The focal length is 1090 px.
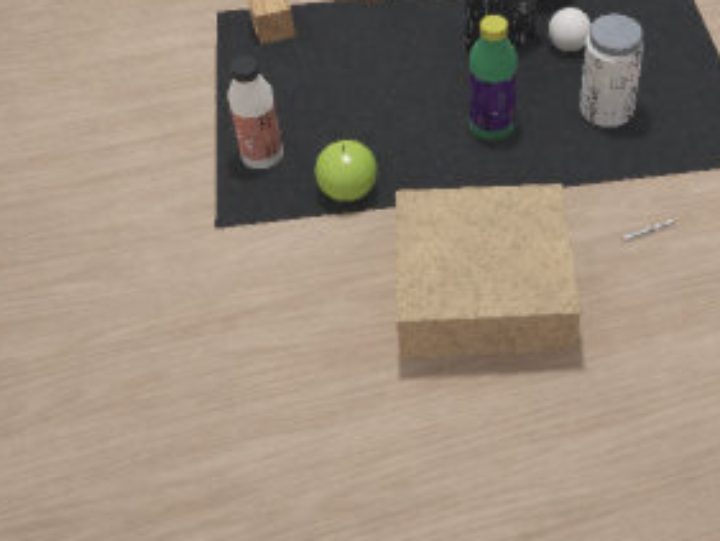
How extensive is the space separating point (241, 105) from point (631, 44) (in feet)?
1.475

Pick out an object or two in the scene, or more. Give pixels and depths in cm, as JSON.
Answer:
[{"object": "jar", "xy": [611, 70], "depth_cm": 123.0}, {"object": "bottle", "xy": [491, 80], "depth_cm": 123.5}]

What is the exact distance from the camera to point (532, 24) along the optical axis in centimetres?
139.6

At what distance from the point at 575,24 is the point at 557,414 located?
538 mm

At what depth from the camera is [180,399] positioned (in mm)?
1133

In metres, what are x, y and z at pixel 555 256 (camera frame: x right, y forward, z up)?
(0.202, 1.116, 0.014)

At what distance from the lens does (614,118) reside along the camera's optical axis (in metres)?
1.293

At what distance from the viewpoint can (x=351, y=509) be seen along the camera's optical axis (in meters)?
1.046

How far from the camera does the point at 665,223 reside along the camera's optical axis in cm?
121.0

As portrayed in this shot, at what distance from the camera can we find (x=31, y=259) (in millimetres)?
1258

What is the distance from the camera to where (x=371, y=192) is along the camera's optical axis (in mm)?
1277

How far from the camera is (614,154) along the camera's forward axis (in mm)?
1284

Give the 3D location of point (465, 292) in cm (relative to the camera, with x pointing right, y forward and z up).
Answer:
(10.7, 109.9, -2.2)

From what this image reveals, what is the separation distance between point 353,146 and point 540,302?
297 mm
